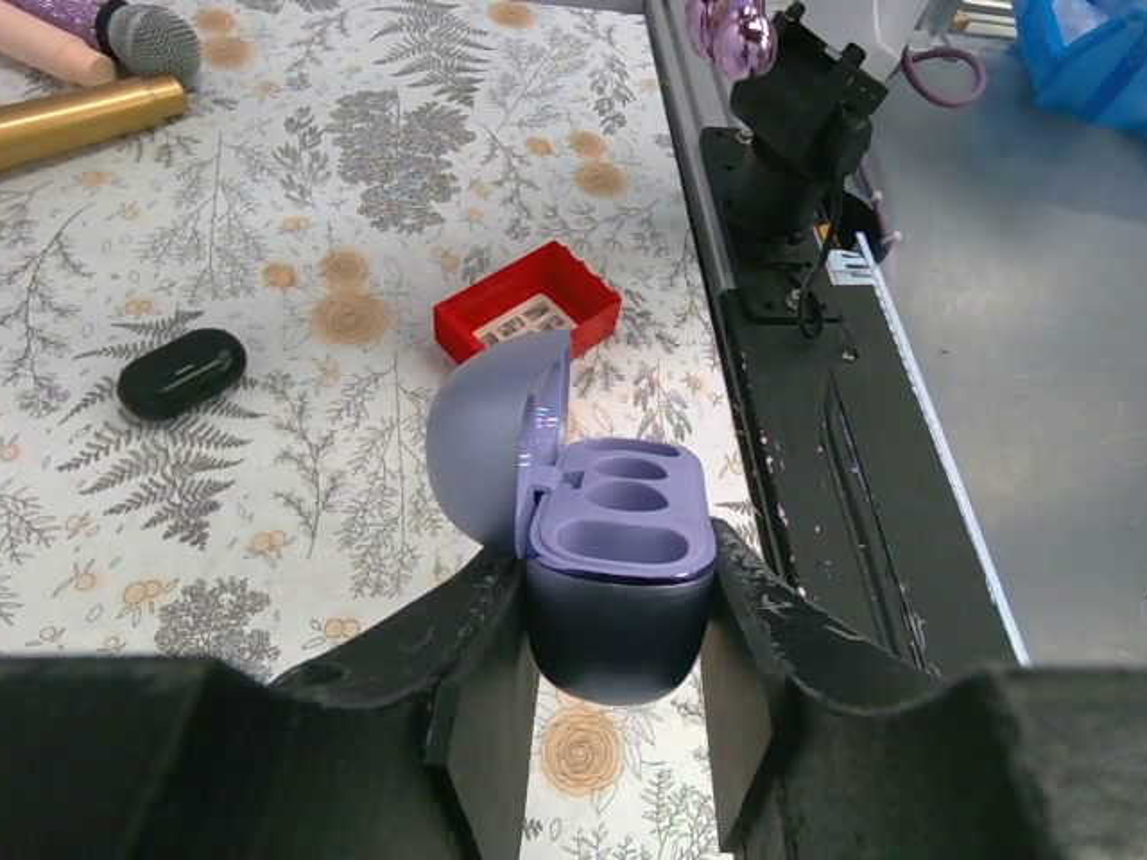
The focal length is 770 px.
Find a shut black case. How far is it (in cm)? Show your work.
Location: (181, 371)
Opposite edges: (166, 344), (199, 406)
Span in pixels = sqrt((199 - 166)^2 + (406 - 344)^2) = 70 px
Physical span ≈ 3.8 cm
Depth = focal length * physical span / span in pixels = 770 * 3.8 / 70 = 41.8 cm
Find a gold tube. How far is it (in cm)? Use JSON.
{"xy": [9, 140], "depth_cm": 47.1}
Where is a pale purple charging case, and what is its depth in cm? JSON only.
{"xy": [620, 538], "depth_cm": 11.1}
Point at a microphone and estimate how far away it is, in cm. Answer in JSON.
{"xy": [137, 34], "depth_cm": 51.8}
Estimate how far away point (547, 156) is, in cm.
58.8
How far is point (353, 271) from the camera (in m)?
0.496
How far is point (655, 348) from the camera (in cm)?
50.8
